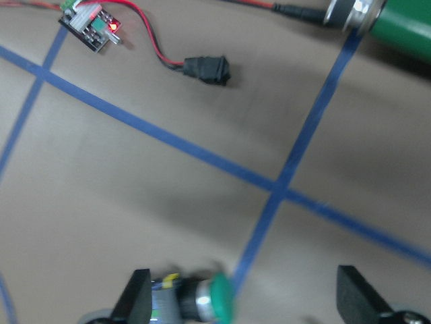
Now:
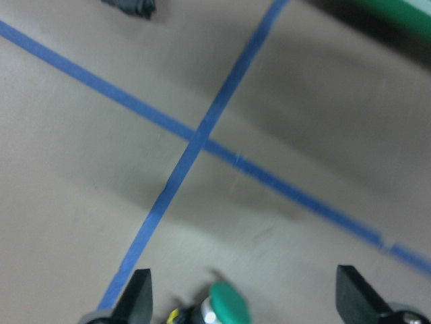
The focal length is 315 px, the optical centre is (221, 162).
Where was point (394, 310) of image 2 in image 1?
on the gripper
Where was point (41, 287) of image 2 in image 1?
hidden
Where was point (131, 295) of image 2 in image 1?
on the gripper
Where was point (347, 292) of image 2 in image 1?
on the gripper
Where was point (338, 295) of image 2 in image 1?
on the gripper
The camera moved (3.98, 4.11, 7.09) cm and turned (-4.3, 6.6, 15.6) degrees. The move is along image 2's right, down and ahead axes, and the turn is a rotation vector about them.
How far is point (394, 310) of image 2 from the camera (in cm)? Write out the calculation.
Same point in image 1: it moves with the camera, so can't triangulate
Estimated depth ≈ 10.7 cm
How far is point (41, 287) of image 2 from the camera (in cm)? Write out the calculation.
Same point in image 1: hidden, so can't triangulate
Estimated depth ≈ 22.5 cm
